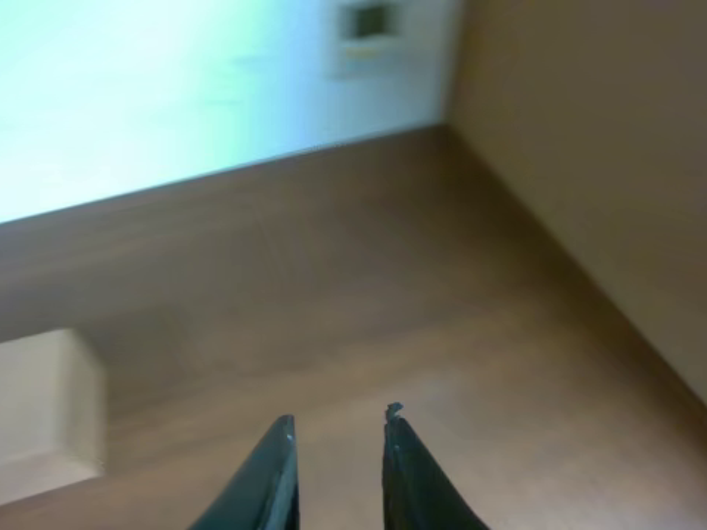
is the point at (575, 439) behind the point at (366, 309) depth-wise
no
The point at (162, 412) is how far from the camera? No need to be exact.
55 cm
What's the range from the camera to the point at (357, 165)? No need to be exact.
86 cm
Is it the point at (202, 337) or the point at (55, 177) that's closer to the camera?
the point at (202, 337)
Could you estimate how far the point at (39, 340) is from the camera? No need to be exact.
50 cm
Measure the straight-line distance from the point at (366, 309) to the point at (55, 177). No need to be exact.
53 cm
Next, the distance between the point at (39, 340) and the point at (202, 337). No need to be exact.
18 cm
